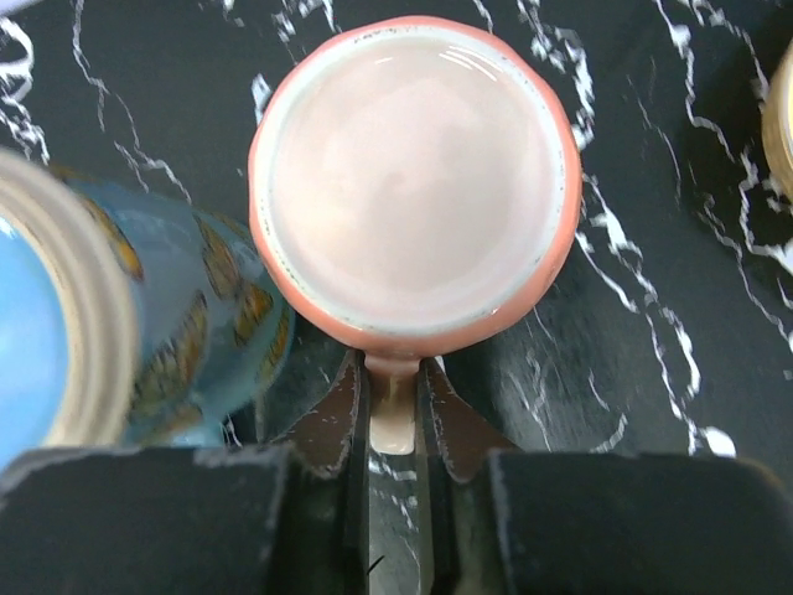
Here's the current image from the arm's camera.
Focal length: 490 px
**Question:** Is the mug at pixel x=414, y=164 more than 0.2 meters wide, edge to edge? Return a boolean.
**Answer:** False

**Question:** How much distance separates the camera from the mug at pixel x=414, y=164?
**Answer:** Roughly 0.113 meters

